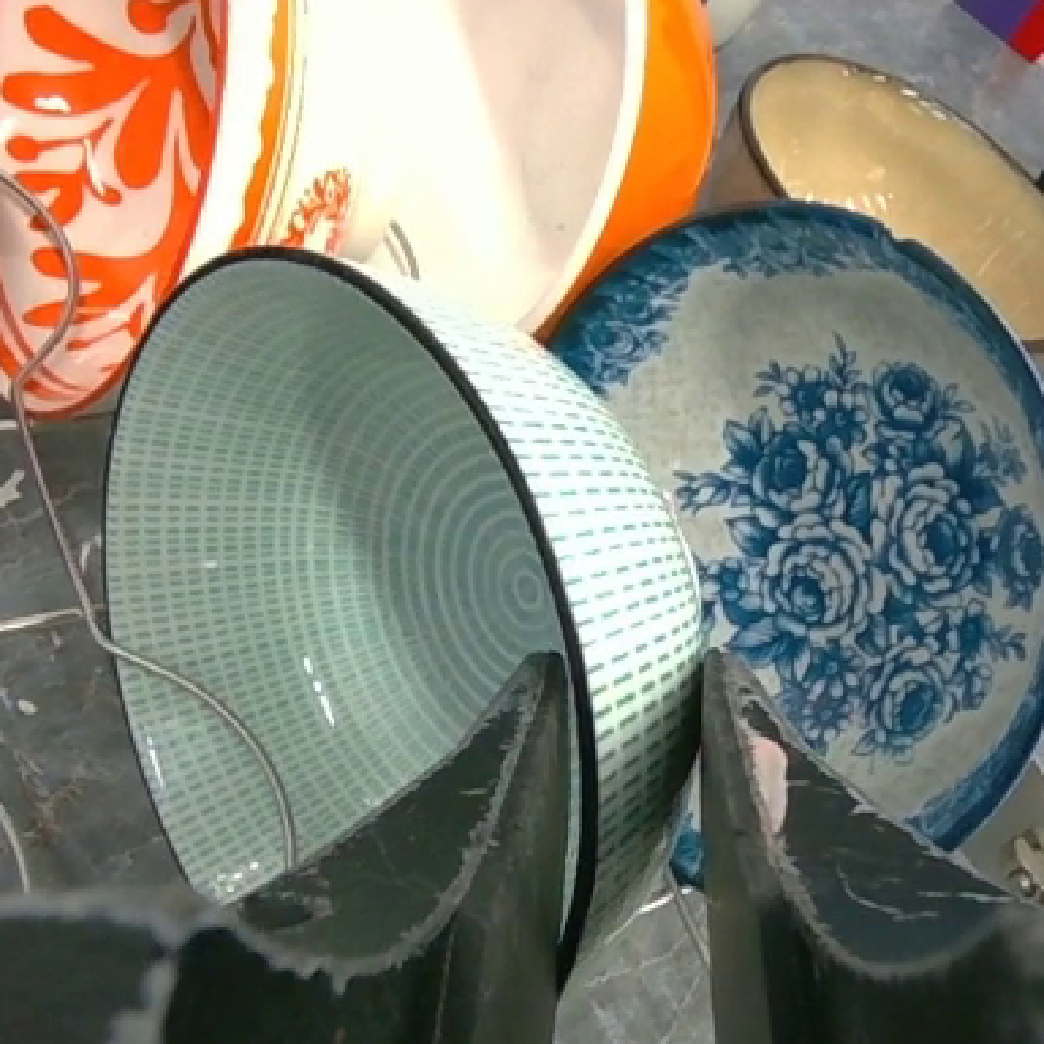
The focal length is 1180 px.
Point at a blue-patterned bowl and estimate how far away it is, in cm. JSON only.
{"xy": [803, 362], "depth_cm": 23.0}
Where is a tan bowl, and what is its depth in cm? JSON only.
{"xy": [844, 140], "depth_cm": 40.8}
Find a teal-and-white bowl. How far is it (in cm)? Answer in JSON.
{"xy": [387, 512], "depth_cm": 19.1}
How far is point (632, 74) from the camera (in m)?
0.206
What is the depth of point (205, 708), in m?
0.193
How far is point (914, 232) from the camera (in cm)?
42.1
